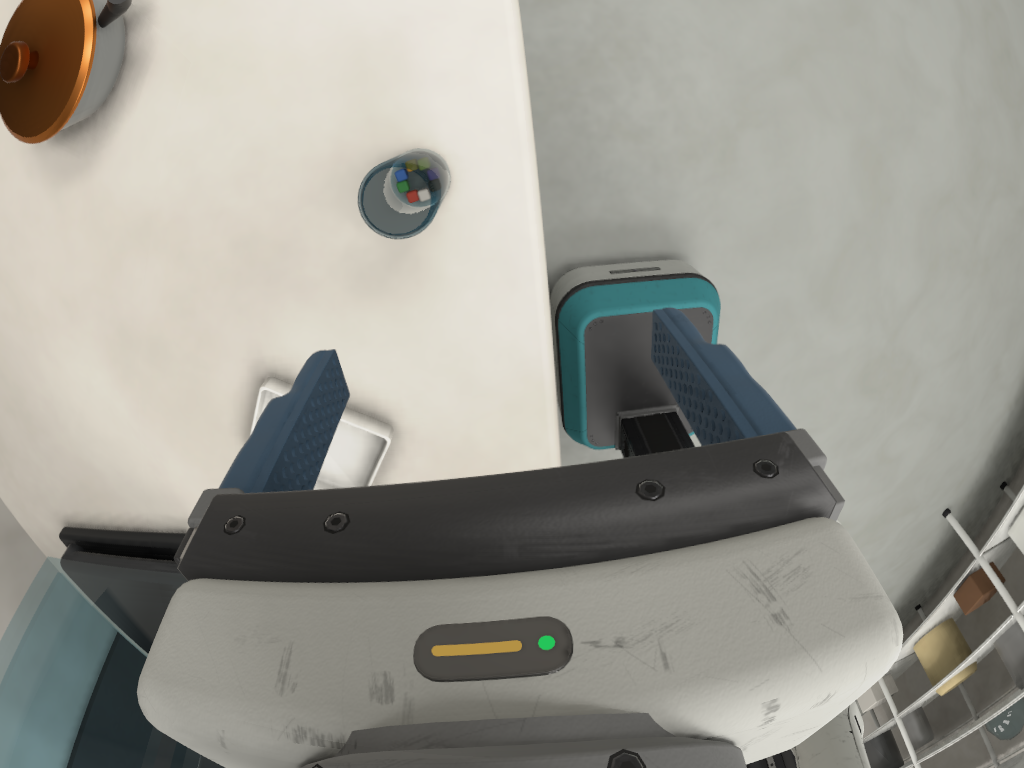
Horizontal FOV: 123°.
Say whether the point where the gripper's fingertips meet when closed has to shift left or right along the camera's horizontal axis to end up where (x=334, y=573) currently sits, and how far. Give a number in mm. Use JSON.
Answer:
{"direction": "left", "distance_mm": 20}

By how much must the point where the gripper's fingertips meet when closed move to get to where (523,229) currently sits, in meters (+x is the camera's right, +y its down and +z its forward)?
(0.016, -0.132, 0.261)

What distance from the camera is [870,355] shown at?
1.532 m

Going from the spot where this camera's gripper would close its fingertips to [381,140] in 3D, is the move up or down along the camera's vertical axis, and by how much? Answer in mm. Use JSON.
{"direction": "up", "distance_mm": 204}

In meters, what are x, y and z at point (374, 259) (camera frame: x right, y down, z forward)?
(-0.131, -0.119, 0.430)

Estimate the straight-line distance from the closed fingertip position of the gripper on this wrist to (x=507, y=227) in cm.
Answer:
29.1

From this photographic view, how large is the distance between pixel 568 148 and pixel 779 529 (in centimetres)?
125.9

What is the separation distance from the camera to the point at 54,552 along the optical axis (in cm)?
69.4

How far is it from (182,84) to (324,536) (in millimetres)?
489

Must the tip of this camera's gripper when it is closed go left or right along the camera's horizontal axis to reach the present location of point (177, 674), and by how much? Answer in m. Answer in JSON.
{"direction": "left", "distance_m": 0.041}

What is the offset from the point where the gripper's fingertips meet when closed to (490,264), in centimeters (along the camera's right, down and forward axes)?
(-1.5, -10.2, 27.7)

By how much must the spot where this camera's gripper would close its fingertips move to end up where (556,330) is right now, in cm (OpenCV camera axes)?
(12.0, -12.7, 105.1)

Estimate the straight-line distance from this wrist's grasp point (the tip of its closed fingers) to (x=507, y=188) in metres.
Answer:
0.290

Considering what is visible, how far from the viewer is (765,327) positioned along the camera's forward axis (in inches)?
57.03

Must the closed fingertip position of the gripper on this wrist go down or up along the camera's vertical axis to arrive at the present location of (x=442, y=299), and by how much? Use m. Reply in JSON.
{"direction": "up", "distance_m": 0.072}

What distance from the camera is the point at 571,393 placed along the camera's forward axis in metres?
1.266

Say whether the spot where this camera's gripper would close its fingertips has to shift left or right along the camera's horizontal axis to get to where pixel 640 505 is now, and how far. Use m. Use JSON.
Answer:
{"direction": "right", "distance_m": 0.025}

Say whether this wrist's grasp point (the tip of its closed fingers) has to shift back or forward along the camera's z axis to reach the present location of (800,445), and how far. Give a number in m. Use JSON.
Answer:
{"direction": "back", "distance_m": 0.075}

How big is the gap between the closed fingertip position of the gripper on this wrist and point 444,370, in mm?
342

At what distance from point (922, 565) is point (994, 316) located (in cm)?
236.8
